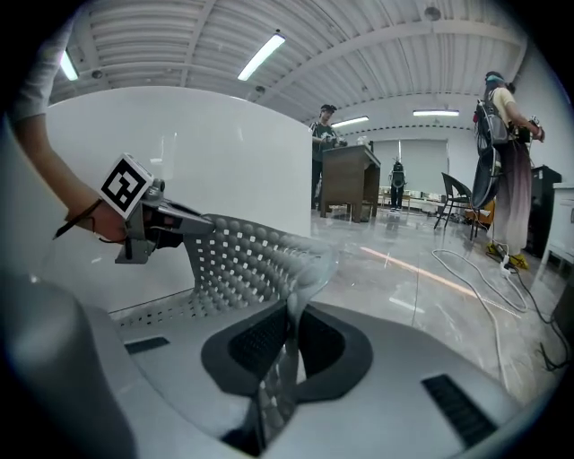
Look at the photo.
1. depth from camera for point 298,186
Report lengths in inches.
approximately 21.8 inches
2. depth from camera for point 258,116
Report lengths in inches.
approximately 14.3 inches
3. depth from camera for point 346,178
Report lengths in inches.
approximately 49.2 inches
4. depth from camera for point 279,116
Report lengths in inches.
approximately 16.2 inches
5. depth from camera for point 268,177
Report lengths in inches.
approximately 17.6 inches
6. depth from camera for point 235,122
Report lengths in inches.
approximately 12.7 inches
